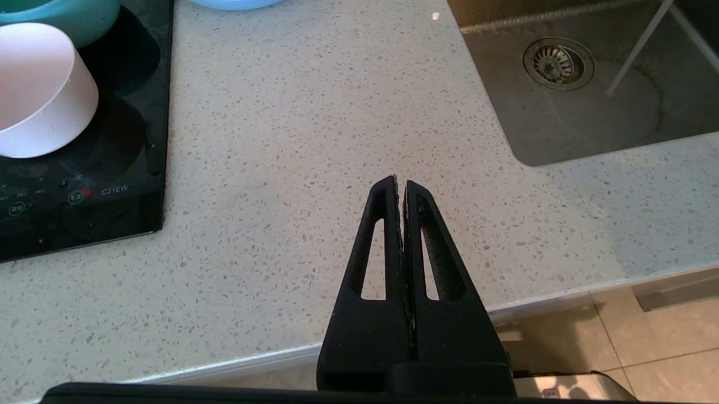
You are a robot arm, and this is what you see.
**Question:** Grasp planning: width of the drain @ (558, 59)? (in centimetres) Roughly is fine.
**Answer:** about 6 centimetres

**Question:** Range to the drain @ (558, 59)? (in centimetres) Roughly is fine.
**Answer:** about 34 centimetres

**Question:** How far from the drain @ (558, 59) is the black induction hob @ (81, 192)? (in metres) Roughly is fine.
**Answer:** about 0.44 metres

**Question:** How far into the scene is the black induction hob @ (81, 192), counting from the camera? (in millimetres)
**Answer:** about 299 millimetres

